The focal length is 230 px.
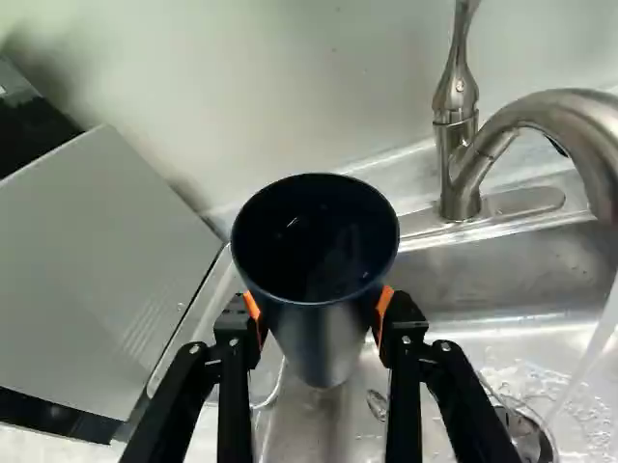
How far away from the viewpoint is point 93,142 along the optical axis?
1.101 ft

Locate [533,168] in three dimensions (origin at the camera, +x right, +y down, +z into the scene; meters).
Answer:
(0.347, -0.116, 0.366)

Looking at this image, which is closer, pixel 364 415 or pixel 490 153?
pixel 490 153

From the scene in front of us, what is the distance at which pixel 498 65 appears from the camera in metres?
0.310

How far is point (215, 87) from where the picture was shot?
0.373 metres

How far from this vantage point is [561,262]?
12.91 inches

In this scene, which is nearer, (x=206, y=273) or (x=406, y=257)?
(x=406, y=257)

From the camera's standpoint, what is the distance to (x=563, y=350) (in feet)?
1.162

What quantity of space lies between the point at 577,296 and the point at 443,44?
42.9 cm

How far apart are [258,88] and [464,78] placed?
0.289 meters

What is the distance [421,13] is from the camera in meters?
0.284

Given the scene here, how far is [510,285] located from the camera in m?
0.369

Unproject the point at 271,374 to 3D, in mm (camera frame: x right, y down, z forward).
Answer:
(-59, 173, 297)

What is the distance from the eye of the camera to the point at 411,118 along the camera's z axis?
0.371m

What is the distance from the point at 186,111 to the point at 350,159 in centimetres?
30.1

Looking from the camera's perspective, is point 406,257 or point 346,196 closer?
point 346,196

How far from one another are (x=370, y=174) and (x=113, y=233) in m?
0.421
